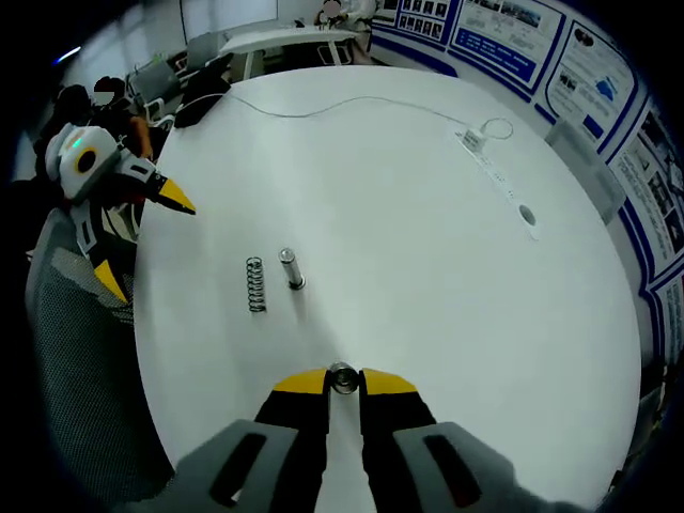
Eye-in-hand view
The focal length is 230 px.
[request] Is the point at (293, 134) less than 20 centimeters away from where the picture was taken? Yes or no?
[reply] no
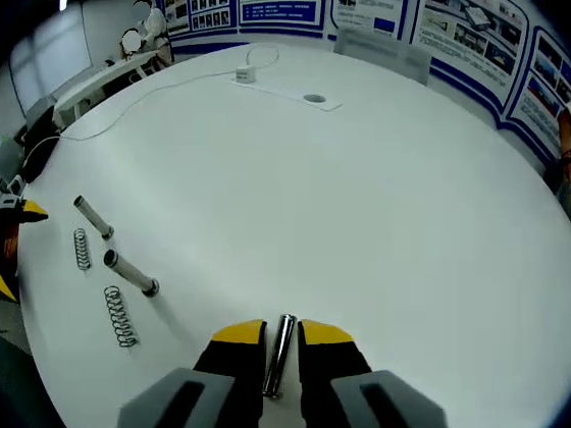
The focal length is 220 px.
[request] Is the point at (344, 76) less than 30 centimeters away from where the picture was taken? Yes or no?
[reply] no
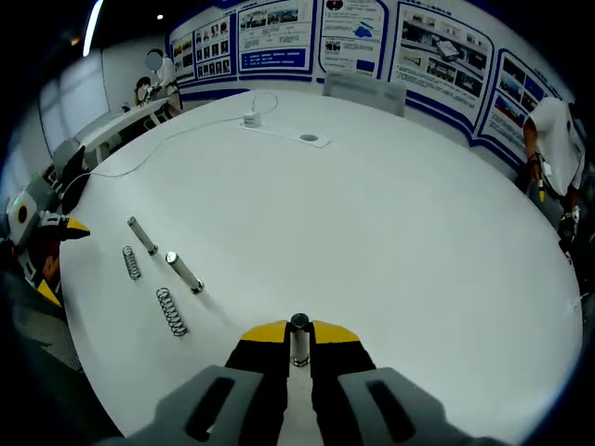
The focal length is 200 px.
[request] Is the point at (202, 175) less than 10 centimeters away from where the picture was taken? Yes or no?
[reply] no
